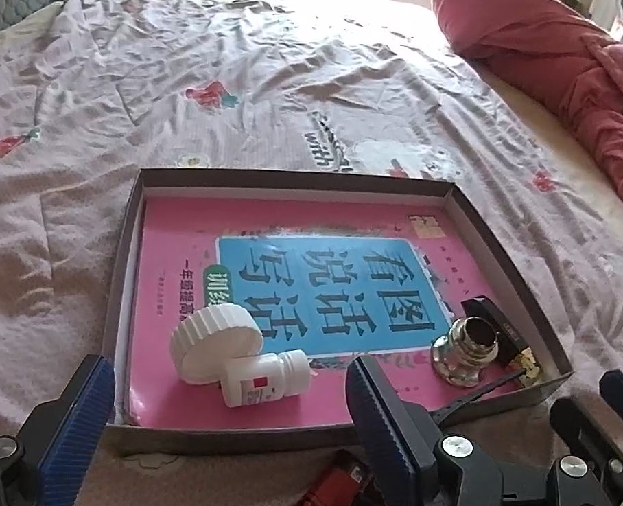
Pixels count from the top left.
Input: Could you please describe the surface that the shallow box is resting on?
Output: It is resting on a wrinkled, pale fabric with a printed pattern, which looks like a bedsheet.
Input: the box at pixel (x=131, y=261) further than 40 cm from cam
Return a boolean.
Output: false
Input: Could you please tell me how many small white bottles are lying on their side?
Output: One bottle.
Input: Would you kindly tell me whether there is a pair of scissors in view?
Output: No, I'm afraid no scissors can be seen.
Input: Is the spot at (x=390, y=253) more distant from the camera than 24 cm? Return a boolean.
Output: true
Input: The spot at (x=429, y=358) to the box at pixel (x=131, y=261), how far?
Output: That's roughly 22.0 cm.
